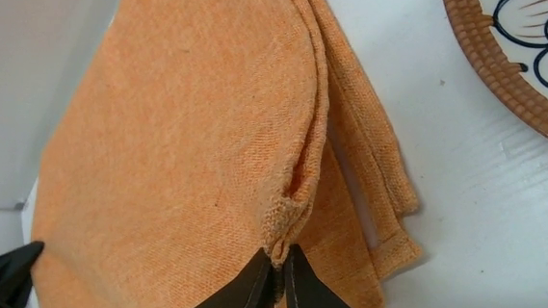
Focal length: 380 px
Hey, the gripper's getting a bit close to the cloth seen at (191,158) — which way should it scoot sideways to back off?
right
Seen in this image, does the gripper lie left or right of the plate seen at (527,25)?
left
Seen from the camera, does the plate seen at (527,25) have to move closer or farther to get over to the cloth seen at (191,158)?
farther
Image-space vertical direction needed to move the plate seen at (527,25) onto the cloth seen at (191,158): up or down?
down
